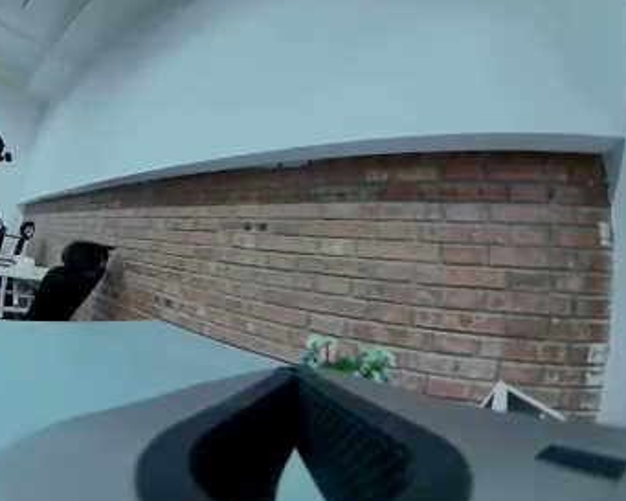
Estimate the distance from the camera to the spot at pixel column 259, row 182. Measure in centimeters. Round it. Somewhere near 102 centimetres.
How far is the spot at pixel column 325, row 333 from me, looking through this camera, in centimeters? Round it. Depth: 83 centimetres.
How far does the spot at pixel column 450, row 98 lie from the point of view of this shot, in centimeters? Round it. The camera is 62 centimetres from the spot at pixel column 450, row 98.
